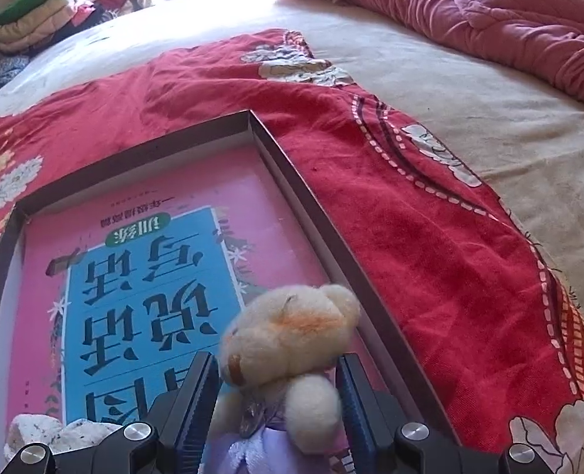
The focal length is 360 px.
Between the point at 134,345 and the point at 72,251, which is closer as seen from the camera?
the point at 134,345

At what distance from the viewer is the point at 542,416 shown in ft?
0.40

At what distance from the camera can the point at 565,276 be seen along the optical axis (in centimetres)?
17.6

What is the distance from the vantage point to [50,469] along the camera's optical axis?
0.06m

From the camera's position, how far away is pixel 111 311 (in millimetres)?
194

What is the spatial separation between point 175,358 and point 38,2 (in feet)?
6.66

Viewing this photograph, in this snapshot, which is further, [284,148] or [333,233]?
[284,148]

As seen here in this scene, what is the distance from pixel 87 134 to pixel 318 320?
412mm

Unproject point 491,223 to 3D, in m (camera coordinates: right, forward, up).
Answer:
(0.121, 0.196, 0.010)

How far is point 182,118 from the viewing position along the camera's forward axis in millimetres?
363

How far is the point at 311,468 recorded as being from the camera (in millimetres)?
95

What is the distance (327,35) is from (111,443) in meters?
0.64

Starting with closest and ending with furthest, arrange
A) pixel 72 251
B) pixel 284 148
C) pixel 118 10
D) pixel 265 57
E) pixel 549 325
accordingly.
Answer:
pixel 549 325 < pixel 72 251 < pixel 284 148 < pixel 265 57 < pixel 118 10

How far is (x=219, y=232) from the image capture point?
0.23 m

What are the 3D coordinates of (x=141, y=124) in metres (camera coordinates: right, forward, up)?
(-0.168, 0.372, 0.131)

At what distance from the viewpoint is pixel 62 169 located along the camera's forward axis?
340 mm

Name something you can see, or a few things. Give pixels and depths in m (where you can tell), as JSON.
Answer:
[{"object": "red floral blanket", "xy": [434, 231], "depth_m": 0.200}, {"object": "bunched pink quilt", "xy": [550, 20]}, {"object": "scrunchie", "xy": [51, 433], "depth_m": 0.123}, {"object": "cream teddy bear", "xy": [286, 329], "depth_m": 0.126}]

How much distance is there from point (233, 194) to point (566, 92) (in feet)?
1.50
